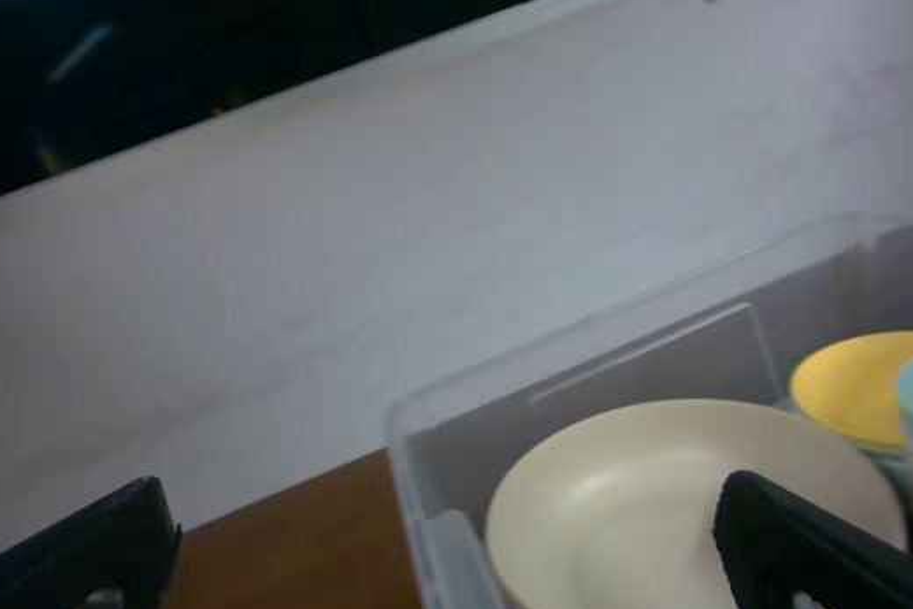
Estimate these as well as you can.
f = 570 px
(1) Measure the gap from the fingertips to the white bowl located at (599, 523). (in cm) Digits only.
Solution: 30.6
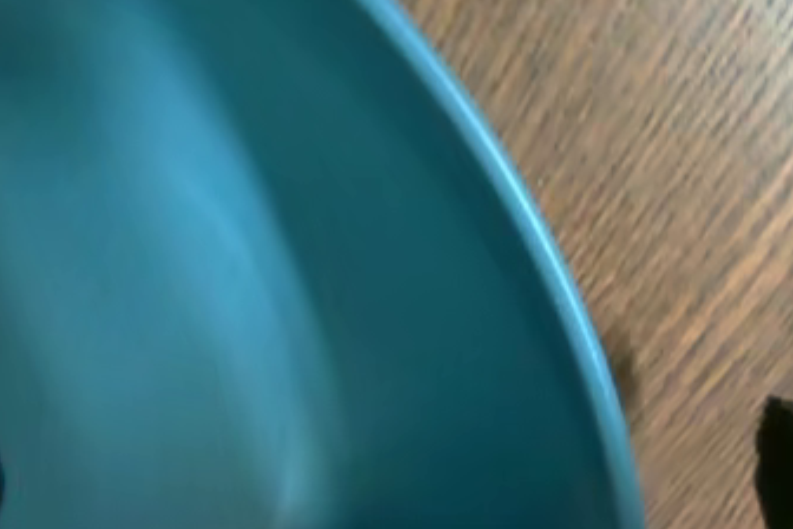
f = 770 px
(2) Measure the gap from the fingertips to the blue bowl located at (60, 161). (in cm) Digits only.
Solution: 6.4
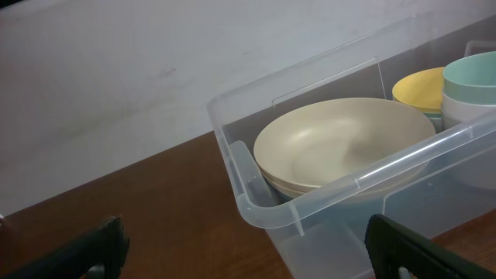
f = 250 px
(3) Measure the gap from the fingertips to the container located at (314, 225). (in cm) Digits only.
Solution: 11.9
